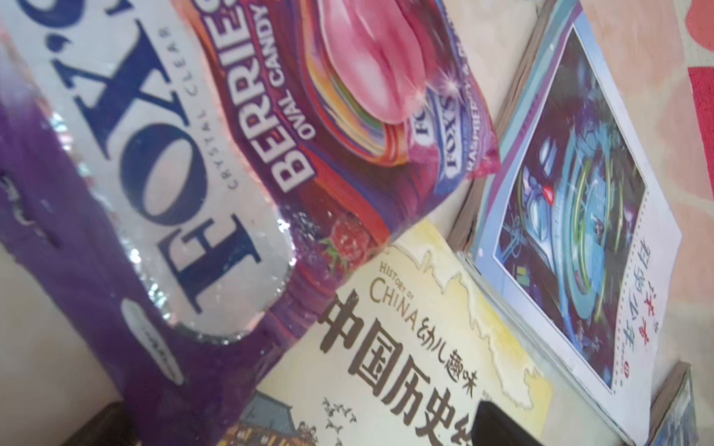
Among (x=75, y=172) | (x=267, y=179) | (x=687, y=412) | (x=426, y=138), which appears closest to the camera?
(x=75, y=172)

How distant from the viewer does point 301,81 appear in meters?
0.097

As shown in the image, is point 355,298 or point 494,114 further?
point 494,114

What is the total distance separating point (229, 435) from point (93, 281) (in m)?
0.065

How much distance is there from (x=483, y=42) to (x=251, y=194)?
6.58 inches

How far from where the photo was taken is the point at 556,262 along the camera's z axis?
23.2 centimetres

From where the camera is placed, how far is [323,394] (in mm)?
131

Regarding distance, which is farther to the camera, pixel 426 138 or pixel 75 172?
pixel 426 138

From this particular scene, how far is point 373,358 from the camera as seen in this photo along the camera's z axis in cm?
14.8

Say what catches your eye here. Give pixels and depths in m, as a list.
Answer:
- purple candy bag (131, 126): 0.069 m

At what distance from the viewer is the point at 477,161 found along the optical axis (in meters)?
0.141

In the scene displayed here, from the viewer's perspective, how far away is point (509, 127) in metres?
0.204

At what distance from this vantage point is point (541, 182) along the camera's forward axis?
8.83 inches

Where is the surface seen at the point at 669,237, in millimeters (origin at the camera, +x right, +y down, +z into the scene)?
(270, 11, 358)

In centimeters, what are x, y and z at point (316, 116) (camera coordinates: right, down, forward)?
(-1.2, -2.8, 9.9)

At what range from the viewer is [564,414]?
0.820ft

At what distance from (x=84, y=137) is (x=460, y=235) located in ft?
0.517
